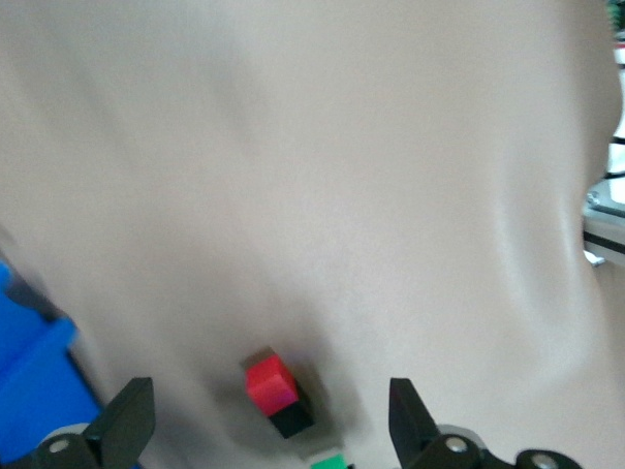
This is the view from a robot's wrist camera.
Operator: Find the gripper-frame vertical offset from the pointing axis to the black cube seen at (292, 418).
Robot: Down: 10.2 centimeters
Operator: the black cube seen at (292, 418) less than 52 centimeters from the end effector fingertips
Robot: Yes
